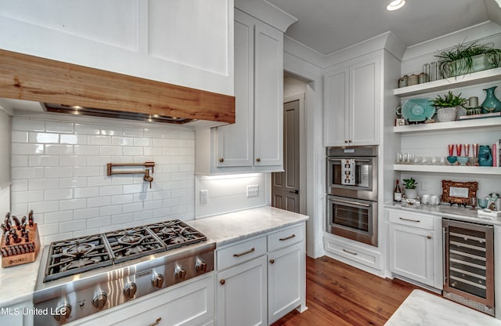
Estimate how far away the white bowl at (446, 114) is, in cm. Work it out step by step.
Opposite edges: (436, 114), (457, 114)
True size ≈ 22.9 cm
Size in the image = 457 - 436 = 21 px
Focal length ≈ 230 px
Distance = focal length * true size / size in the image = 230 * 22.9 / 21 = 250.8 cm
